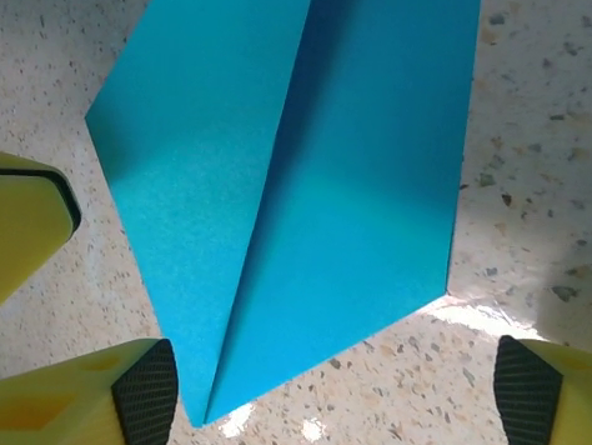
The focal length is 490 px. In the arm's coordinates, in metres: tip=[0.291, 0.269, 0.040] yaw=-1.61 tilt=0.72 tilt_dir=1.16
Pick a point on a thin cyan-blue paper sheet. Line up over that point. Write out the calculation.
Thin cyan-blue paper sheet: pixel (281, 256)
Going straight down, the gripper lands at: (422, 301)
Gap right in the picture ~ -0.047 m
Gap up in the picture ~ 0.001 m
Picture right, in the arm's axes = (cos(yaw), sin(yaw)) = (cos(-1.61), sin(-1.61)) = (-0.039, -0.999)
Picture up, in the arm's axes = (-sin(yaw), cos(yaw)) = (0.999, -0.039)
Move = gap right * picture right + gap up * picture up = -0.047 * (-0.039, -0.999) + 0.001 * (0.999, -0.039) = (0.003, 0.047) m
New position = tip + move = (0.291, 0.269) + (0.003, 0.047) = (0.294, 0.316) m
Distance to move = sqrt(0.003**2 + 0.047**2) = 0.047 m
Lined up before moving (within 0.02 m)? 0.047 >= 0.02, so no
